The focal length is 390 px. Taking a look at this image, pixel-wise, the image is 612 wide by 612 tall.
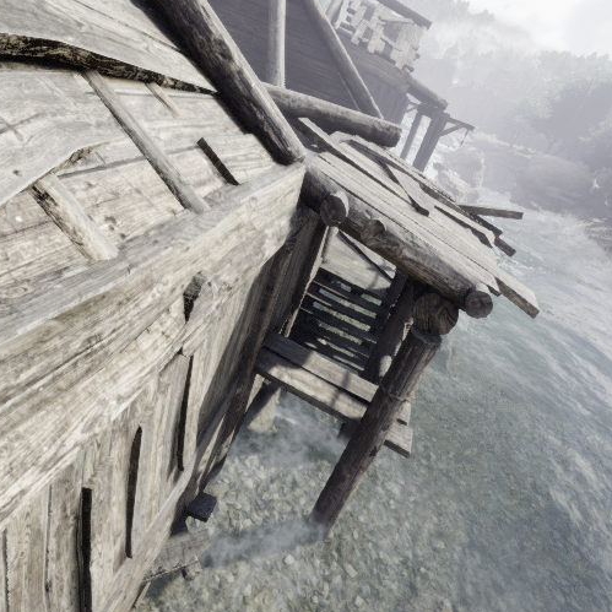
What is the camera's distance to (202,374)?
3622 mm

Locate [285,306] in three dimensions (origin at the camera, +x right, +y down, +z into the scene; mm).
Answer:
(-397, 5, 6967)

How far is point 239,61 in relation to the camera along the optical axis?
3.74 metres

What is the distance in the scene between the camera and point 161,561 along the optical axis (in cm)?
460

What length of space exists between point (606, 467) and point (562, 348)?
6.56m

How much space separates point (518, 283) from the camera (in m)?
5.33

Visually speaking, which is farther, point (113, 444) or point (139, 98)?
point (139, 98)

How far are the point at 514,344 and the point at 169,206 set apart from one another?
16411mm

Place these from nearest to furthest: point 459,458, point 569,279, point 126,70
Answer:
point 126,70
point 459,458
point 569,279

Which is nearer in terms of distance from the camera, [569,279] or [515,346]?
[515,346]

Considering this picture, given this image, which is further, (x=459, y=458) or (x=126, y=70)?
(x=459, y=458)

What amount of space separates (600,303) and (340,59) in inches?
799

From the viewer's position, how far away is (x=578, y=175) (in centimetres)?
4486

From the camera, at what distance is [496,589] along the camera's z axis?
7.49 metres

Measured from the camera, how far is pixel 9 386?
1249 mm

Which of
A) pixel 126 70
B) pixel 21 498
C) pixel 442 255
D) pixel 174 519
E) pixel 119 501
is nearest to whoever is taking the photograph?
pixel 21 498

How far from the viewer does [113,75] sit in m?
2.55

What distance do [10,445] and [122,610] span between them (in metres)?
3.89

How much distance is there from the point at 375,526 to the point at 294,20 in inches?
517

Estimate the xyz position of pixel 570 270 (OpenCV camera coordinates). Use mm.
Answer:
(17000, -2268, 26657)

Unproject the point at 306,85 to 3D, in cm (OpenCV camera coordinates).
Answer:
(-5, -668, 1206)

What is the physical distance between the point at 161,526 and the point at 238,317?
8.13ft

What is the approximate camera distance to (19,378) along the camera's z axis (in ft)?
4.20
